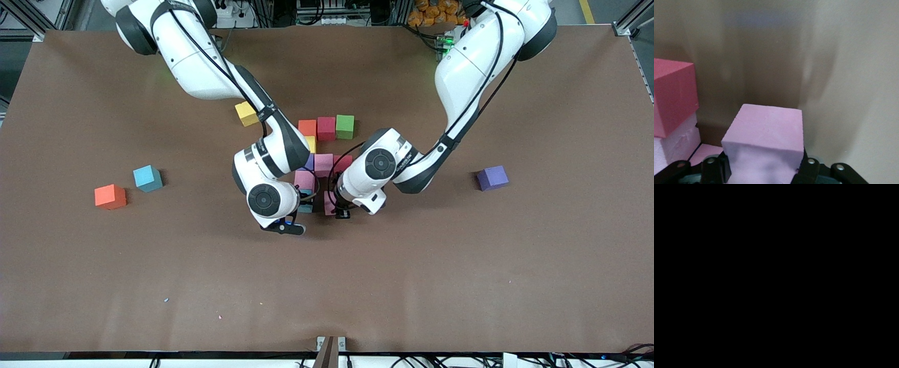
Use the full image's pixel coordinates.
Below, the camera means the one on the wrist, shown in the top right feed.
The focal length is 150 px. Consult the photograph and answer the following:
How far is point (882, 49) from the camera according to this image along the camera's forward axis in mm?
150

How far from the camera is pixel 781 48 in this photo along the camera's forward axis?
15.8 centimetres

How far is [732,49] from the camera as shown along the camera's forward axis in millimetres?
163

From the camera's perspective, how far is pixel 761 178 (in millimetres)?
129

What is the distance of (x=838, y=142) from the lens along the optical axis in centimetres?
20.2

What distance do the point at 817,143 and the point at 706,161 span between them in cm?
14.2

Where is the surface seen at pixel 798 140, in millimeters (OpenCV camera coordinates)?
(18, 38, 121)

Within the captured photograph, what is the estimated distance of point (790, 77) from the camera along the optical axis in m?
0.170

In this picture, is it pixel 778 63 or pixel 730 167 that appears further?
pixel 778 63

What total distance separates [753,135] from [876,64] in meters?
0.141

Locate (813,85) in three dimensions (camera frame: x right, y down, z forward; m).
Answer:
(0.041, -0.007, 0.172)

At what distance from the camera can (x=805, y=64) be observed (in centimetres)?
16.3

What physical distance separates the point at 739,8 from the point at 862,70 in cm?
13.8

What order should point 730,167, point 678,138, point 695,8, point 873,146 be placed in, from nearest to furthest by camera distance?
point 730,167
point 695,8
point 678,138
point 873,146

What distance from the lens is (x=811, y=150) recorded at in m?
0.212

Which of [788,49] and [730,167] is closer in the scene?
[730,167]

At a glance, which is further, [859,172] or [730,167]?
[859,172]

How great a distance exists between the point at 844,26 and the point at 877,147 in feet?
0.527

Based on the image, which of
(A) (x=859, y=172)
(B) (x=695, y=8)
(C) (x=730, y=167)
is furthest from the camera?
(A) (x=859, y=172)

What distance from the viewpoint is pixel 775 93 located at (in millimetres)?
180

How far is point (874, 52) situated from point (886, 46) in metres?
0.011

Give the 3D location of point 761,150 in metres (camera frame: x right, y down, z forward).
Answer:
(-0.011, 0.044, 0.114)

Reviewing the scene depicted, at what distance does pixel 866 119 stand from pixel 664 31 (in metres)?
0.248
